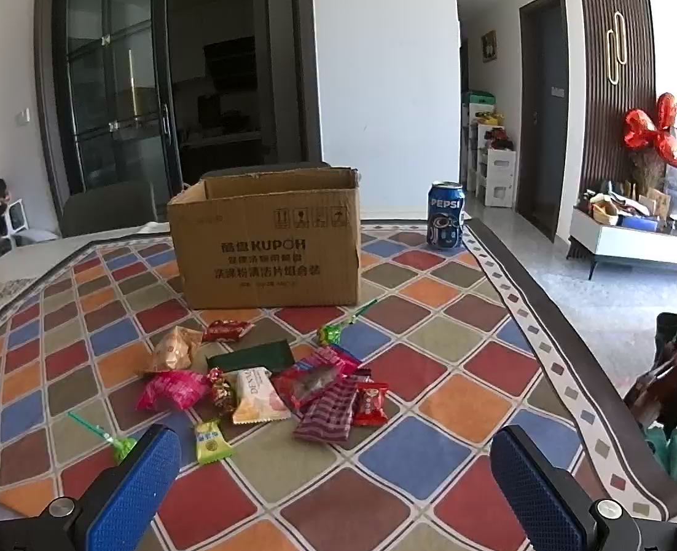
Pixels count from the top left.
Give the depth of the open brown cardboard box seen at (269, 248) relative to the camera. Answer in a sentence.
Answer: The depth is 0.438m.
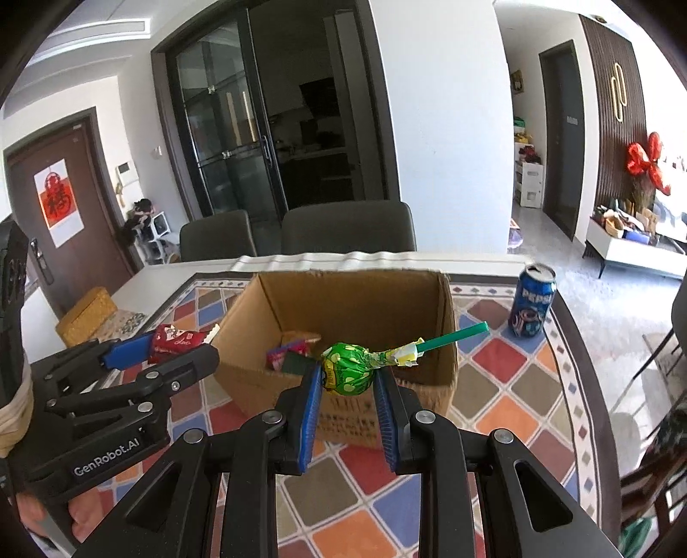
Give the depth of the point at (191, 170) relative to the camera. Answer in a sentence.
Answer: The depth is 1.546m.
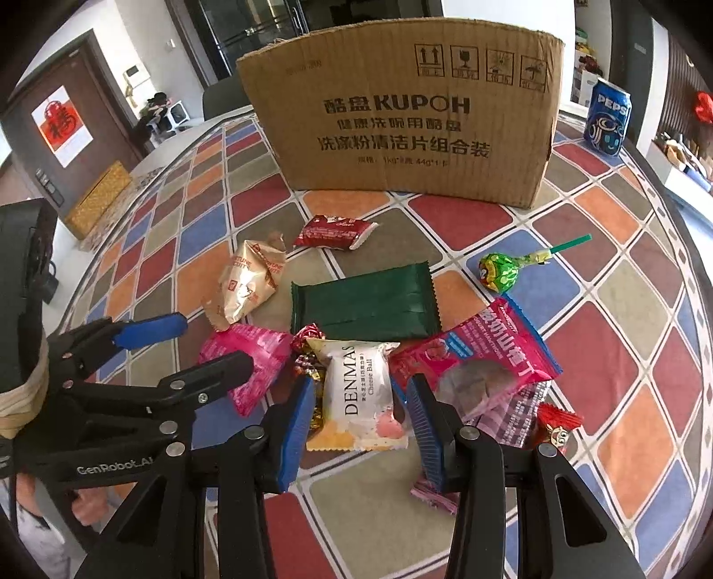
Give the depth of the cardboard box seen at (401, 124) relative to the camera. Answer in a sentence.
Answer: The depth is 0.160m.
